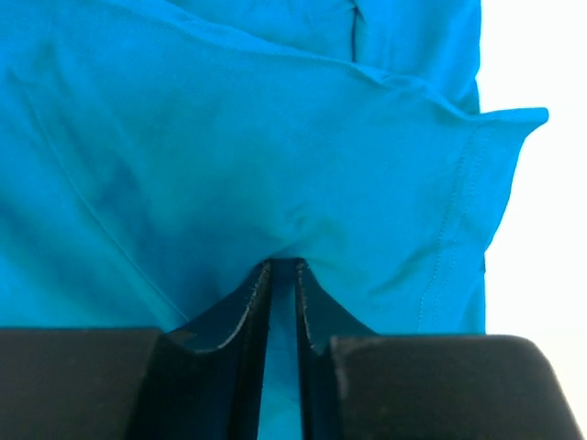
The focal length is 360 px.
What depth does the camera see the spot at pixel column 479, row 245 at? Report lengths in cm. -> 15.7
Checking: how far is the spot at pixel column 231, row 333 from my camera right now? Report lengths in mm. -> 74
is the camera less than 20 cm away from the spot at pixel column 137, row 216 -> Yes.
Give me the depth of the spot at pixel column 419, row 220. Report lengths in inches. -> 5.9
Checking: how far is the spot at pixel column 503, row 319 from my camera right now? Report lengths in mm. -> 183
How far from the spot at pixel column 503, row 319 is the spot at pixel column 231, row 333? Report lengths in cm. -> 16.4
